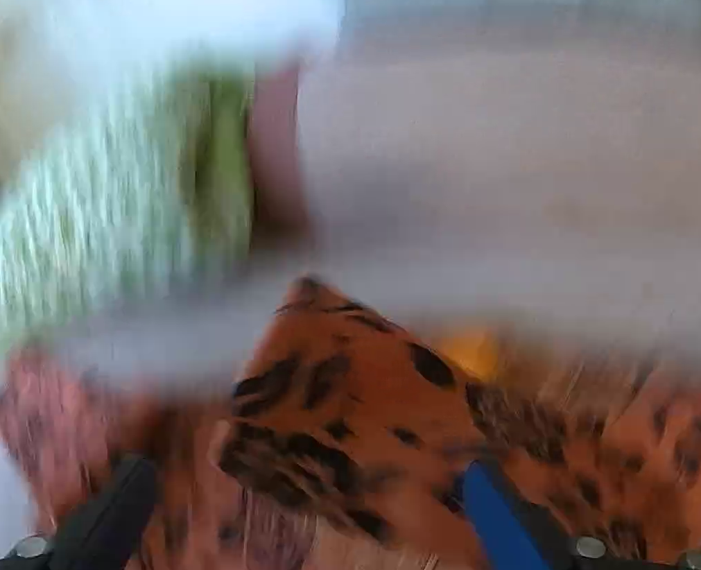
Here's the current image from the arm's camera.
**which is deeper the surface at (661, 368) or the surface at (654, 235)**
The surface at (654, 235).

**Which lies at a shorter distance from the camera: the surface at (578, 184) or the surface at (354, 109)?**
The surface at (578, 184).

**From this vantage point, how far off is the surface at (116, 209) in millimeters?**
398 millimetres.

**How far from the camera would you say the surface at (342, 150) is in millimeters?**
459 millimetres.

